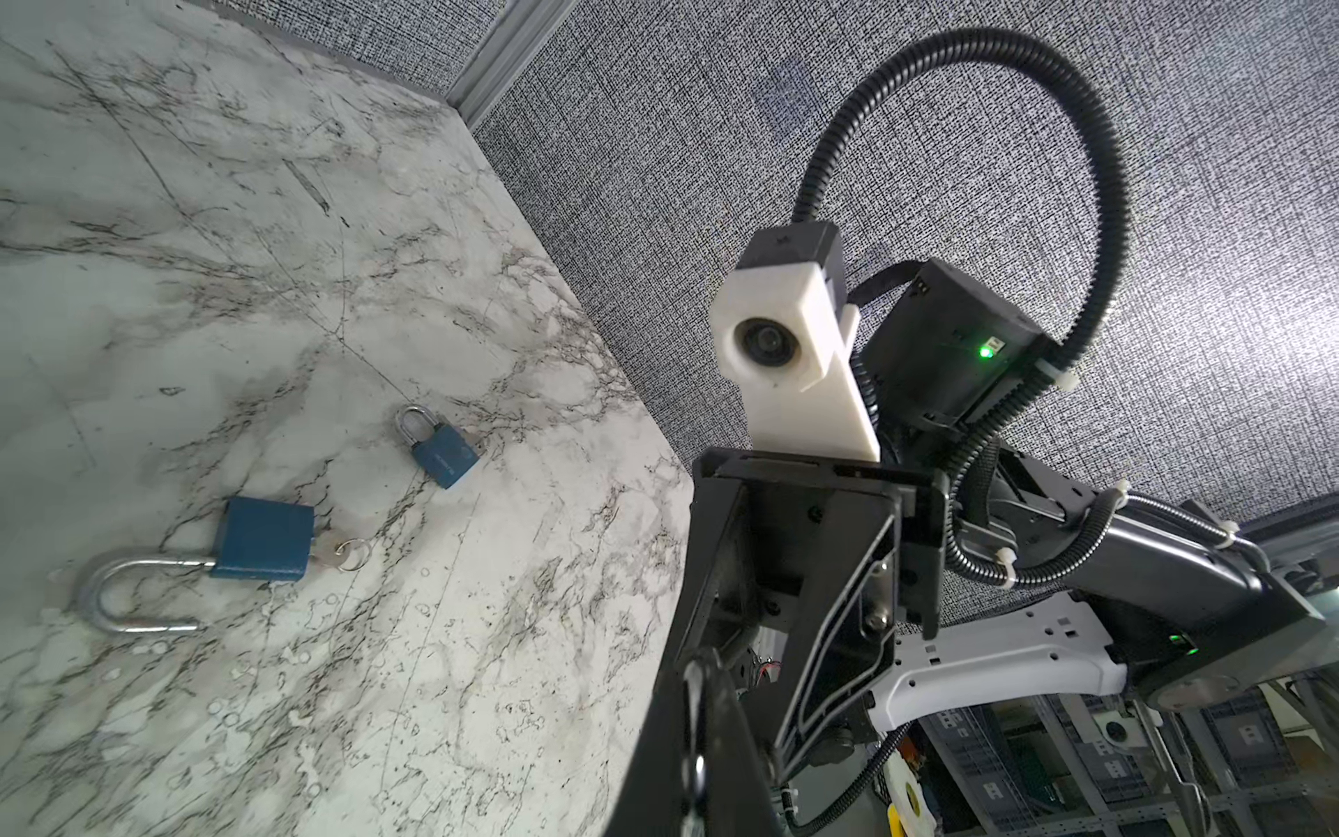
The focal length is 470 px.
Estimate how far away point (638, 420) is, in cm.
63.0
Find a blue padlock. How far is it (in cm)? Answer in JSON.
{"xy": [443, 451], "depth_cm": 34.0}
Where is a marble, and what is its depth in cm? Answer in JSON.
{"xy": [276, 263], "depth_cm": 31.6}
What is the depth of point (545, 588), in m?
0.38
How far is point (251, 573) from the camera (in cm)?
22.4
